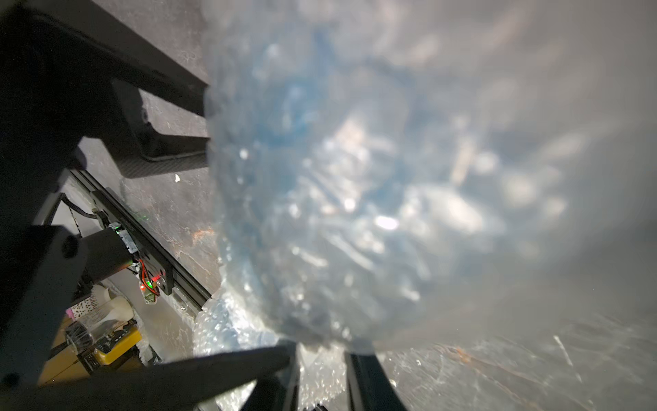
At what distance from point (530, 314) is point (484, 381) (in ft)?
0.173

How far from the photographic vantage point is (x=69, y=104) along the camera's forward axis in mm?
86

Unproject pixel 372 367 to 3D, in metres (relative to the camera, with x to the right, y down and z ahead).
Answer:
(0.015, 0.046, 0.069)

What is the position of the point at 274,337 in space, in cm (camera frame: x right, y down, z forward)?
(-1.8, 4.8, 8.9)

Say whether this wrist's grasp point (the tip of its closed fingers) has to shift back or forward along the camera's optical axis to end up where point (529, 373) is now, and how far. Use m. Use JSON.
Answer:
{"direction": "forward", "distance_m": 0.020}

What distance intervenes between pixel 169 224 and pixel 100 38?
244 mm

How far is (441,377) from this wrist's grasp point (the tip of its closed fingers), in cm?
10.4

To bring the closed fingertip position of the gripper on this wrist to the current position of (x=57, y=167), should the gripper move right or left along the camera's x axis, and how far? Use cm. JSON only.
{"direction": "left", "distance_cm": 11.0}

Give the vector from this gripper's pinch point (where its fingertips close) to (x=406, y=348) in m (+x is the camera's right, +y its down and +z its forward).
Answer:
(0.055, 0.037, 0.056)

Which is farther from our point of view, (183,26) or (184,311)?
(184,311)

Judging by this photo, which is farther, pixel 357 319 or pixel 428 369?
pixel 428 369

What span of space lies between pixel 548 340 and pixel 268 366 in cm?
12.6

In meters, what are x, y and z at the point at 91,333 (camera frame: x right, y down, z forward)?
(-0.525, 0.273, 0.522)

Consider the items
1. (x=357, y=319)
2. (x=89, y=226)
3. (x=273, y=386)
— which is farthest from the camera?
(x=89, y=226)

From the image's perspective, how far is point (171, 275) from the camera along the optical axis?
33.2cm

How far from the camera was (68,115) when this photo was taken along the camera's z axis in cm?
8.9

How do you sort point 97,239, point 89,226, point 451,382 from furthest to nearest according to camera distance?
point 89,226, point 97,239, point 451,382

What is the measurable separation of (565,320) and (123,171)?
21.1 cm

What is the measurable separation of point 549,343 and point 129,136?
20.5 cm

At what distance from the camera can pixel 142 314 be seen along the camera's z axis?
1.787 feet

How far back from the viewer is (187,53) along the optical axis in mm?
157

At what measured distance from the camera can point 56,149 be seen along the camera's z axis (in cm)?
9.5

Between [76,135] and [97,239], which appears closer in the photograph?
[76,135]

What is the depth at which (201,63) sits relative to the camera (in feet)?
0.506

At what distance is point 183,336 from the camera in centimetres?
42.0

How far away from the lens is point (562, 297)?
0.314ft
